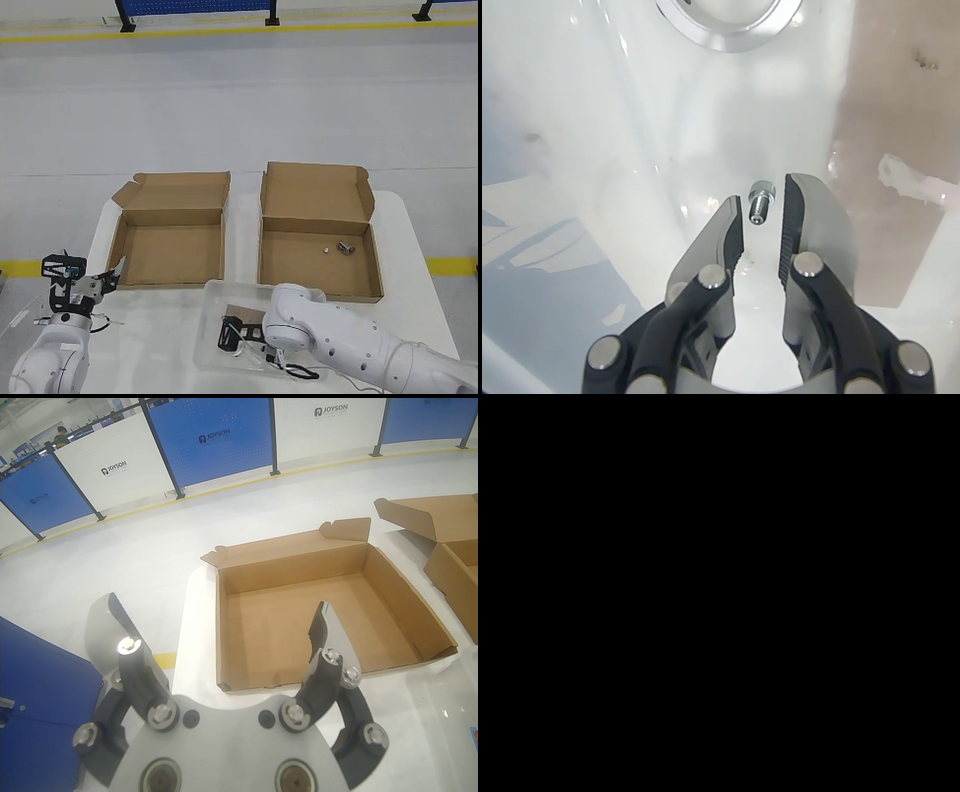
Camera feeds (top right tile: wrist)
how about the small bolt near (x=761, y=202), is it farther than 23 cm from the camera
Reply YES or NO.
NO.
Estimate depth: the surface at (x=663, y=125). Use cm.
Approximately 13.1 cm.
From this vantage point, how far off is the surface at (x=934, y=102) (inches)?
Approximately 4.1 in.
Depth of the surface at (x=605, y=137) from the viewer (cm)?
Approximately 13.8 cm.
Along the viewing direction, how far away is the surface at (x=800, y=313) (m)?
Approximately 0.083 m.
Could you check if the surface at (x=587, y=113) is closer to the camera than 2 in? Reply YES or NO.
NO.
